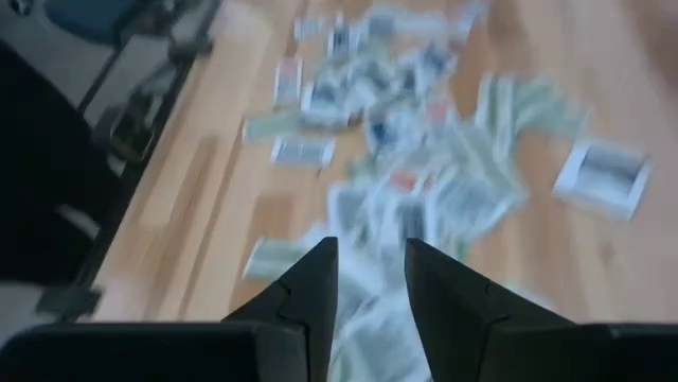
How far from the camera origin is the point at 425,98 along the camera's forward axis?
343mm

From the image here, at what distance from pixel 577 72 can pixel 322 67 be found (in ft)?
0.851

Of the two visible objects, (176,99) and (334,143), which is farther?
(176,99)

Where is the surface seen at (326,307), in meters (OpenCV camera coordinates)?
(-0.003, 0.026, 0.078)

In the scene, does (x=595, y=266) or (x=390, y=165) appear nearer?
(x=595, y=266)

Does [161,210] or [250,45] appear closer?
[161,210]

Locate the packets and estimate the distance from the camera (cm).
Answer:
(424, 180), 29.4 cm

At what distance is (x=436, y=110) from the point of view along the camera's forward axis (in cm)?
33.3

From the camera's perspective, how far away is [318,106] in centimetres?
34.7

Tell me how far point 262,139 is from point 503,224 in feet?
0.789

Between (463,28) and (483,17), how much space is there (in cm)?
2.9

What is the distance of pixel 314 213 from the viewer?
0.300 meters

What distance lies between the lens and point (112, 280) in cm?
30.3

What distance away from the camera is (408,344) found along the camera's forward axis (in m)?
0.226

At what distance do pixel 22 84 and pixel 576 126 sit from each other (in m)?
0.642

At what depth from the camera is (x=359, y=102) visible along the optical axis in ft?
1.116

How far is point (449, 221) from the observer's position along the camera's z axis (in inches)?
10.67

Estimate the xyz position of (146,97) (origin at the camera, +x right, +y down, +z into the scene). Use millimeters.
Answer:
(-221, -108, 390)
